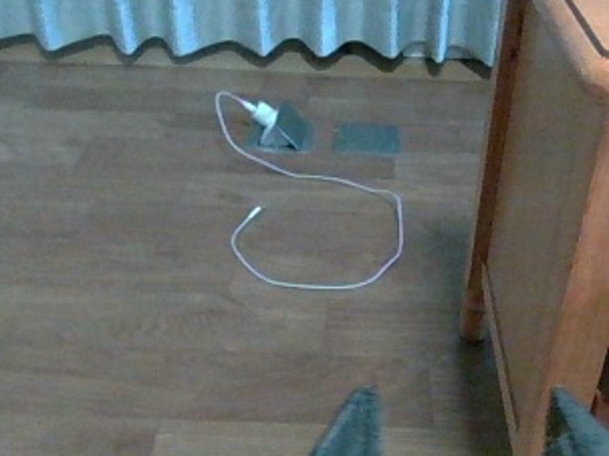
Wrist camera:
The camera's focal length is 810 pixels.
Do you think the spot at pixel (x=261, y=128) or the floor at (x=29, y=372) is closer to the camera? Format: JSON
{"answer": "floor at (x=29, y=372)"}
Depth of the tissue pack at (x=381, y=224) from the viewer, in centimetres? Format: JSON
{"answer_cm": null}
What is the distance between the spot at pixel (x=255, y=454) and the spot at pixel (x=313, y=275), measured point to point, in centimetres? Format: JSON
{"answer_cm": 33}
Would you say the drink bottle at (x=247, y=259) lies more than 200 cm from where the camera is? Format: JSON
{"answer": null}
